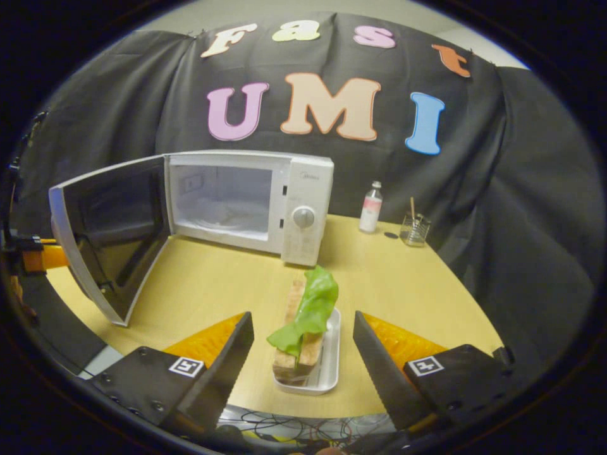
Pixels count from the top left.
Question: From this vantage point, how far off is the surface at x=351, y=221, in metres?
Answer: 0.775 m

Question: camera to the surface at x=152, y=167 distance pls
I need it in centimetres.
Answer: 34.8 cm

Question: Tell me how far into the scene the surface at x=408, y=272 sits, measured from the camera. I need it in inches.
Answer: 18.5 in

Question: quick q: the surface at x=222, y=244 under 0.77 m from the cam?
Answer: yes

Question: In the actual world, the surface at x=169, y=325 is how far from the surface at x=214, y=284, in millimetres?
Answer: 136 mm

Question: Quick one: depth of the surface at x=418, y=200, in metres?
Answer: 0.736 m

